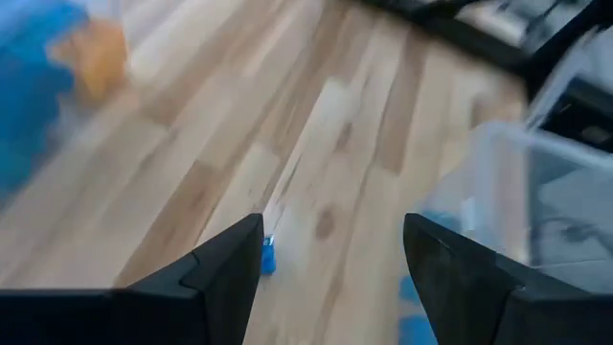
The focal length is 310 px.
<question>Range to pixel (96, 137), in cm? Round it. Number only.</question>
<answer>31</answer>
<question>Verify: pixel (283, 311) has smaller depth from the camera than pixel (251, 52). Reply YES or NO.</question>
<answer>YES</answer>
<question>Quick one: depth of pixel (102, 125), in cm? Round it. Number only.</question>
<answer>32</answer>
